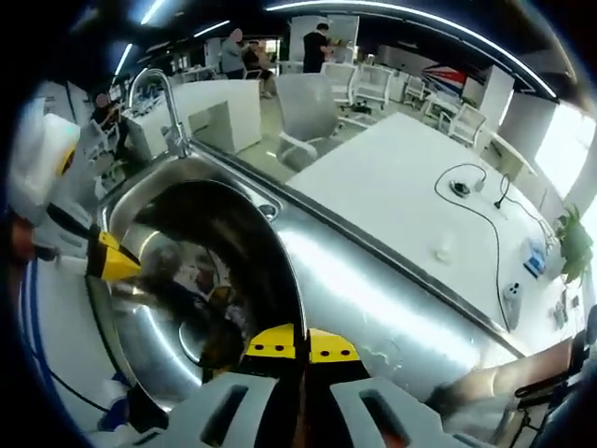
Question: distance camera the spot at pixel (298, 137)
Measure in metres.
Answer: I'd estimate 1.065 m.

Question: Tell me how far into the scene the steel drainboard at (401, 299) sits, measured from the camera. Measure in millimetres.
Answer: 267 mm.

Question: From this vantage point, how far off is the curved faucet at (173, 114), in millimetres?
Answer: Estimated at 383 mm.

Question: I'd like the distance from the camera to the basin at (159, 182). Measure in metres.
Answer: Approximately 0.476 m.

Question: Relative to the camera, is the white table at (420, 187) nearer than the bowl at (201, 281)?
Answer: Nope

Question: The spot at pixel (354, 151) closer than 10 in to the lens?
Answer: Nope

